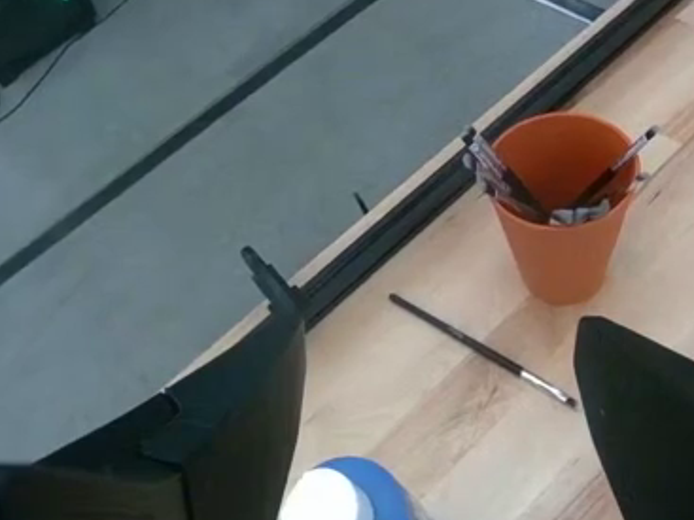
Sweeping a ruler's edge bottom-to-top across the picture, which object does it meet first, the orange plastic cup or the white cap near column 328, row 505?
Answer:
the white cap
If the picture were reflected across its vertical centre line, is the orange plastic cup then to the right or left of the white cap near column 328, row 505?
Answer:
left
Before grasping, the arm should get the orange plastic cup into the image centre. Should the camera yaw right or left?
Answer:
right
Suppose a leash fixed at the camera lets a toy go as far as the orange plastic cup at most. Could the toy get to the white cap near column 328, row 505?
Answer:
yes
